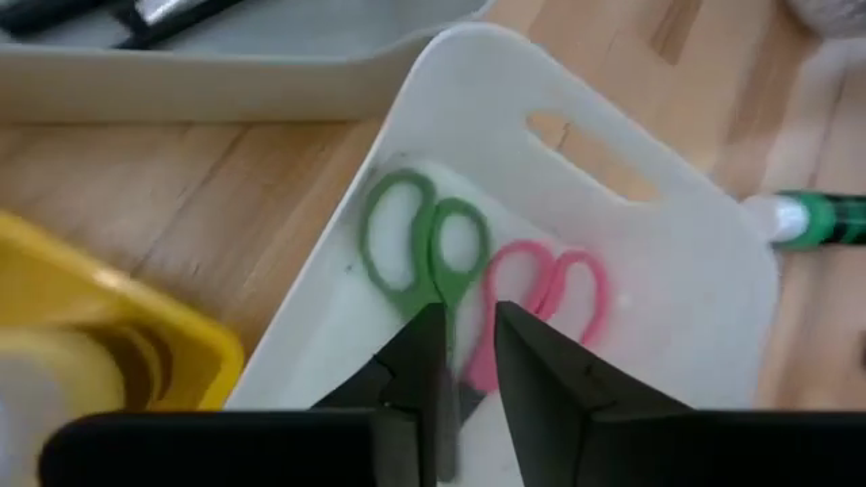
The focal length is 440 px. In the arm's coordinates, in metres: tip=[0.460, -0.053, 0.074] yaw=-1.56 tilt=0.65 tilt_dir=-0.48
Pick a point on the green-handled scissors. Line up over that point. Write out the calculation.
Green-handled scissors: pixel (440, 284)
Going straight down, the gripper lands at: (396, 332)
Gap right in the image ≈ 0.016 m
Gap up in the image ≈ 0.019 m
Image right, in the arm's axes = (cos(yaw), sin(yaw)) = (cos(-1.56), sin(-1.56)) = (0.011, -1.000)
Image up, in the arm's axes = (-sin(yaw), cos(yaw)) = (1.000, 0.011)
Move = gap right × image right + gap up × image up = 0.016 × (0.011, -1.000) + 0.019 × (1.000, 0.011) = (0.019, -0.016) m
Goal = tip + move = (0.460, -0.053) + (0.019, -0.016) = (0.479, -0.069) m
Distance to move = √(0.019² + (-0.016)²) = 0.025 m
Lined up before moving (within 0.02 m)? 0.025 ≥ 0.02, so no
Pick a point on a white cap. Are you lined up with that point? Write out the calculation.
White cap: pixel (780, 214)
Going straight down, the gripper lands at: (396, 332)
Gap right in the image ≈ 0.205 m
Gap up in the image ≈ 0.063 m
Image right, in the arm's axes = (cos(yaw), sin(yaw)) = (cos(-1.56), sin(-1.56)) = (0.011, -1.000)
Image up, in the arm's axes = (-sin(yaw), cos(yaw)) = (1.000, 0.011)
Move = gap right × image right + gap up × image up = 0.205 × (0.011, -1.000) + 0.063 × (1.000, 0.011) = (0.065, -0.204) m
Goal = tip + move = (0.460, -0.053) + (0.065, -0.204) = (0.525, -0.257) m
Distance to move = √(0.065² + (-0.204)²) = 0.214 m
Lined up (within 0.02 m)? 0.214 ≥ 0.02, so no
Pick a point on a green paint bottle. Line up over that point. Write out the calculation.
Green paint bottle: pixel (807, 218)
Going straight down, the gripper lands at: (396, 332)
Gap right in the image ≈ 0.223 m
Gap up in the image ≈ 0.062 m
Image right, in the arm's axes = (cos(yaw), sin(yaw)) = (cos(-1.56), sin(-1.56)) = (0.011, -1.000)
Image up, in the arm's axes = (-sin(yaw), cos(yaw)) = (1.000, 0.011)
Move = gap right × image right + gap up × image up = 0.223 × (0.011, -1.000) + 0.062 × (1.000, 0.011) = (0.064, -0.222) m
Goal = tip + move = (0.460, -0.053) + (0.064, -0.222) = (0.524, -0.275) m
Distance to move = √(0.064² + (-0.222)²) = 0.231 m
Lined up before moving (within 0.02 m)? 0.231 ≥ 0.02, so no
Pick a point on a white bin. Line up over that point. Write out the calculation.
White bin: pixel (684, 252)
Going straight down, the gripper lands at: (396, 332)
Gap right in the image ≈ 0.099 m
Gap up in the image ≈ 0.029 m
Image right, in the arm's axes = (cos(yaw), sin(yaw)) = (cos(-1.56), sin(-1.56)) = (0.011, -1.000)
Image up, in the arm's axes = (-sin(yaw), cos(yaw)) = (1.000, 0.011)
Move = gap right × image right + gap up × image up = 0.099 × (0.011, -1.000) + 0.029 × (1.000, 0.011) = (0.030, -0.099) m
Goal = tip + move = (0.460, -0.053) + (0.030, -0.099) = (0.490, -0.152) m
Distance to move = √(0.030² + (-0.099)²) = 0.103 m
Lined up before moving (within 0.02 m)? 0.103 ≥ 0.02, so no
